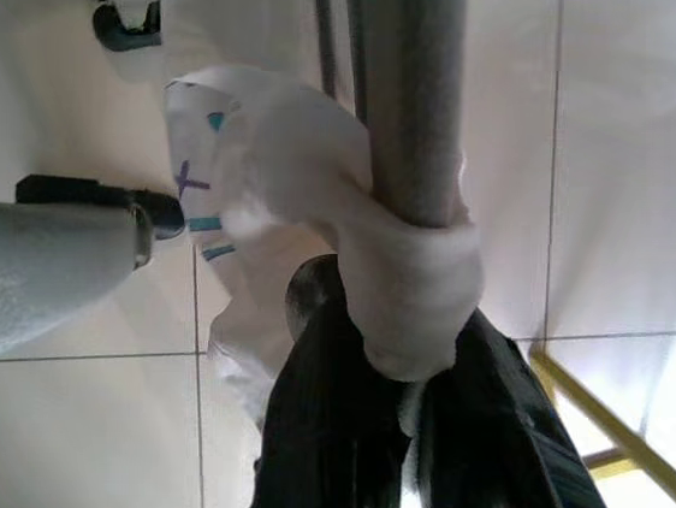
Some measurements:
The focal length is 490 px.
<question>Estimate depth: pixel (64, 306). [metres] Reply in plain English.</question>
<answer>The camera is 0.271 m from pixel (64, 306).</answer>
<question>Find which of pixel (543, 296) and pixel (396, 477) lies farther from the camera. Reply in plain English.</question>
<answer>Pixel (543, 296) is farther.</answer>
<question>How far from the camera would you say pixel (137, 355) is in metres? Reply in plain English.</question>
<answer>It's about 0.753 m away.</answer>
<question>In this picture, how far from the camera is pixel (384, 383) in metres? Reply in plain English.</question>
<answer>The depth is 0.062 m.</answer>
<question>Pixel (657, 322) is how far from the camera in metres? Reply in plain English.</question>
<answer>I'd estimate 0.804 m.</answer>
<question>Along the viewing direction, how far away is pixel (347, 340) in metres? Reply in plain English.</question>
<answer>I'd estimate 0.065 m.</answer>
